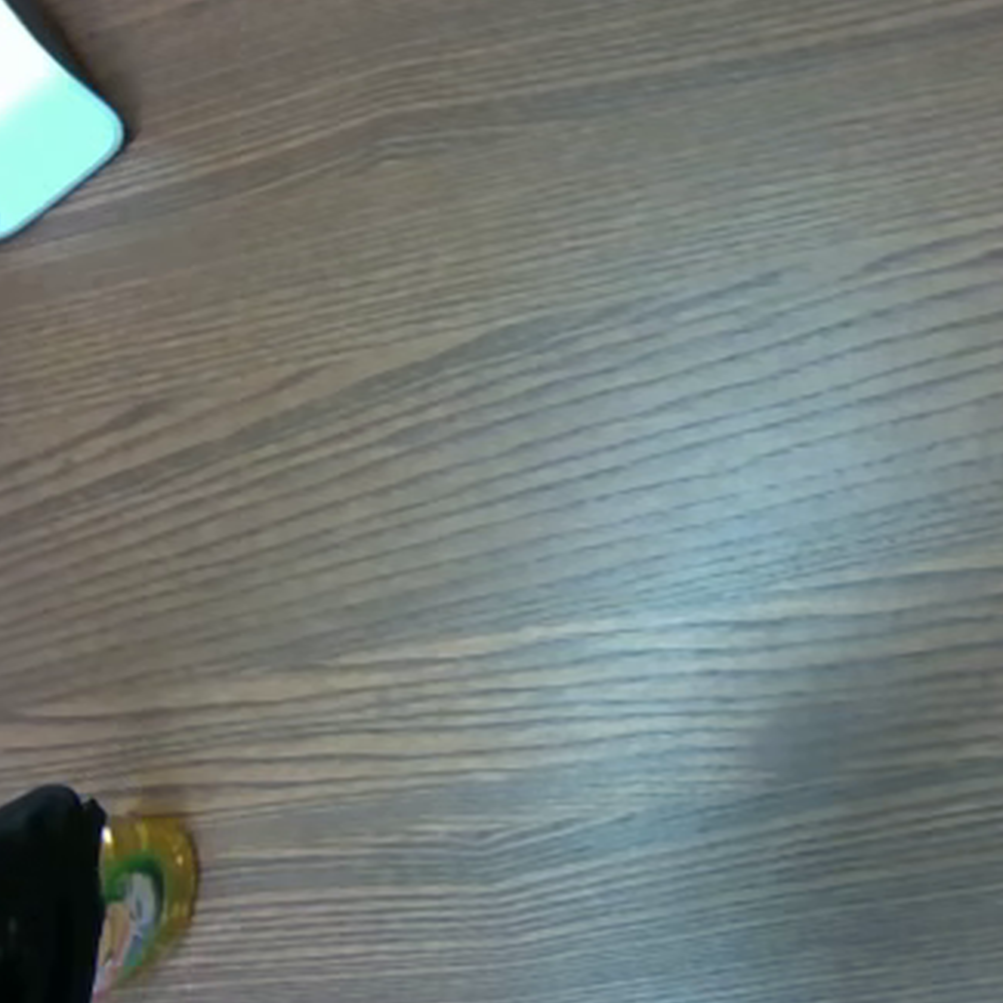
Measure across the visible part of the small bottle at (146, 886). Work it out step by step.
Actual span ≈ 5.4 cm
Edges: (143, 969), (150, 818)
Span in pixels = √((150 − 143)² + (969 − 818)²) = 151 px
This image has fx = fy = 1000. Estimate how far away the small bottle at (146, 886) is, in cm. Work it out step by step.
Depth = focal length × actual span ÷ span in pixels = 1000 × 5.4 ÷ 151 = 35.8 cm
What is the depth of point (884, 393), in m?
0.373
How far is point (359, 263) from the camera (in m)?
0.416
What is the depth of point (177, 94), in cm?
44.1
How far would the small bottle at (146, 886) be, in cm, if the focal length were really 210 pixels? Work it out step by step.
Depth = focal length × actual span ÷ span in pixels = 210 × 5.4 ÷ 151 = 7.5 cm
